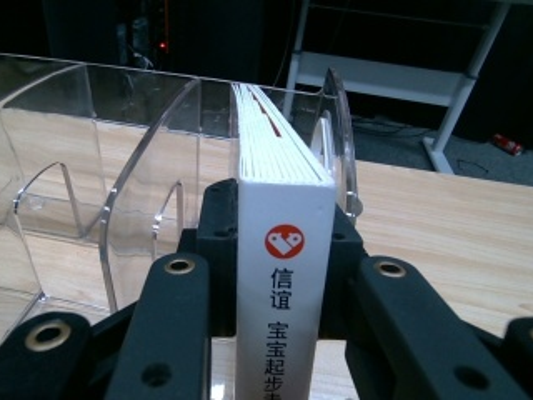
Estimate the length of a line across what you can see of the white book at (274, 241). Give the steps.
Actual span ≈ 1.7 cm
Endpoints: (239, 241), (329, 241)
Apparent span = 329 - 239 = 90 px
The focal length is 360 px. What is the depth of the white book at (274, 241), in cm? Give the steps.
Distance = focal length · actual span / apparent span = 360 · 1.7 / 90 = 6.8 cm
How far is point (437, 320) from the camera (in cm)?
5.9
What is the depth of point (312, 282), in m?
0.073
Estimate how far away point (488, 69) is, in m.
1.704
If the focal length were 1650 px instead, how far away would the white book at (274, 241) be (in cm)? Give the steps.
Distance = focal length · actual span / apparent span = 1650 · 1.7 / 90 = 31.2 cm
